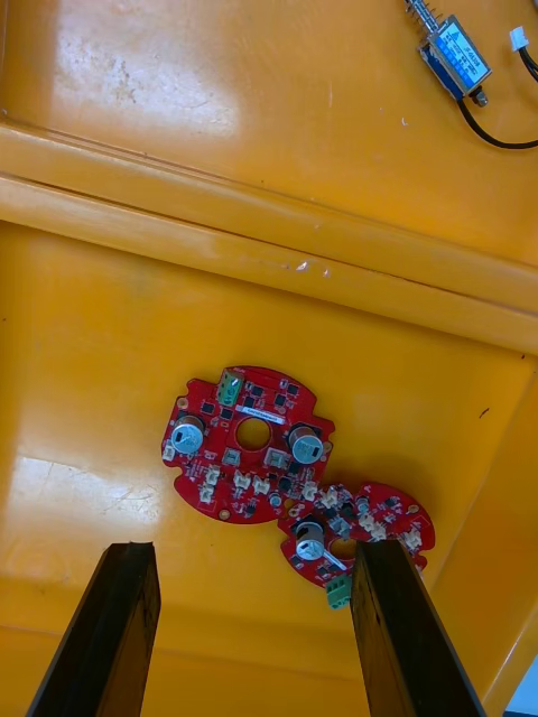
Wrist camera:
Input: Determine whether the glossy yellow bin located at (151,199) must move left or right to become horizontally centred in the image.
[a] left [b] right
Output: b
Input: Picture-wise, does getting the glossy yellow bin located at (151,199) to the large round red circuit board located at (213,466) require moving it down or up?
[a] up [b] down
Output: b
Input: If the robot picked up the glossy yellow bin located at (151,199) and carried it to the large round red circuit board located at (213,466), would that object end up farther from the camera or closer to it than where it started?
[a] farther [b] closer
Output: a
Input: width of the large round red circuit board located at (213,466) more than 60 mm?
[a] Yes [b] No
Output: a
